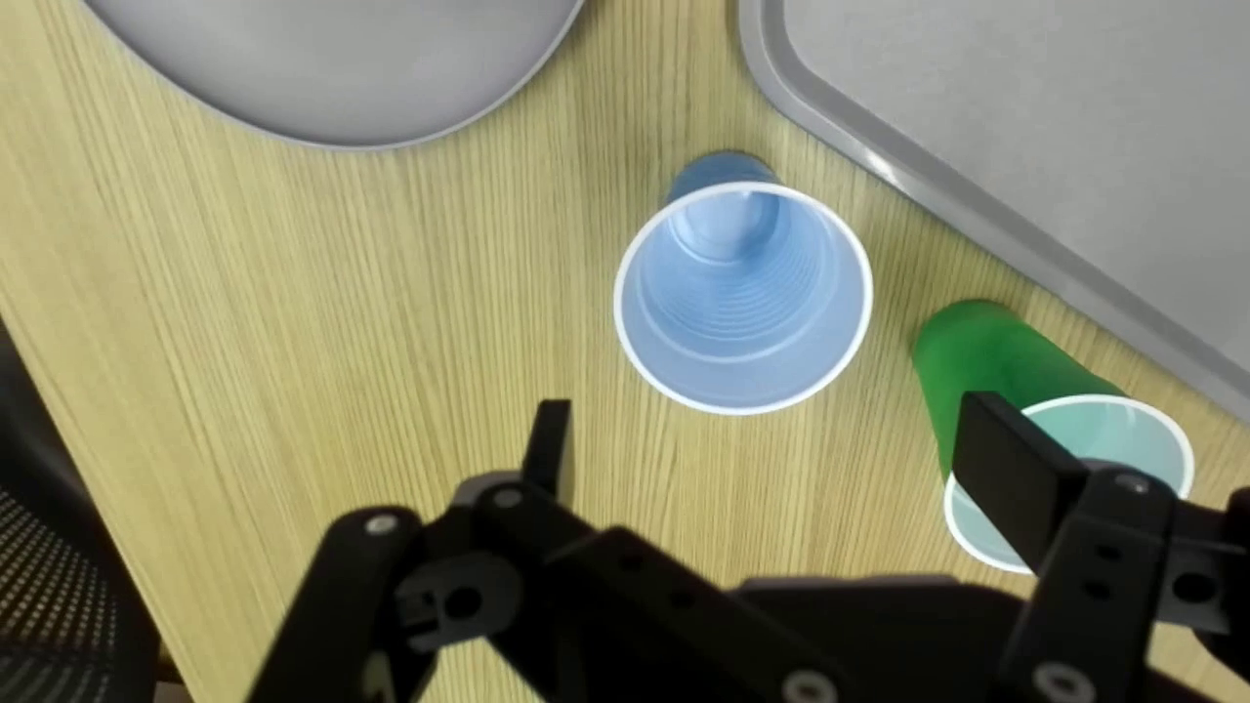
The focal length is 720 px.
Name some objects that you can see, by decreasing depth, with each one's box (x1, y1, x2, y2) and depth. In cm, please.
- black mesh chair: [0, 364, 158, 703], 81.8 cm
- blue plastic cup: [614, 151, 873, 415], 34.2 cm
- gray round plate: [84, 0, 583, 148], 34.0 cm
- green plastic cup: [912, 301, 1194, 573], 33.9 cm
- gray tray: [739, 0, 1250, 420], 33.2 cm

